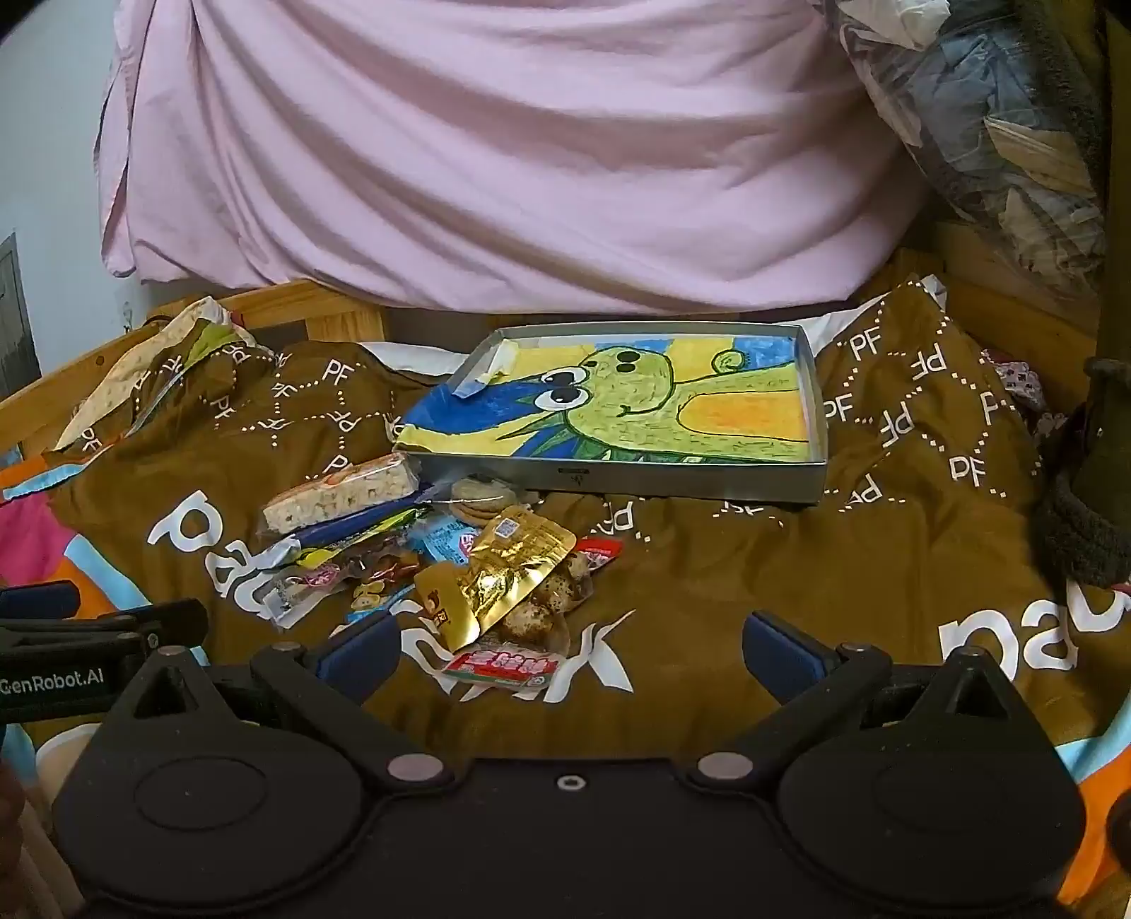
hey which is further back, the shiny gold foil pouch @ column 520, row 547 or the pink sheet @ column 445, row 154 pink sheet
I'm curious how long the shiny gold foil pouch @ column 520, row 547 is. I need it in mm. Digits only. 101
If you measured straight from the bedspread @ column 912, row 560 to the silver metal tray @ column 748, row 480 with a ruler, what would you get? I need it in mm. Digits only. 129
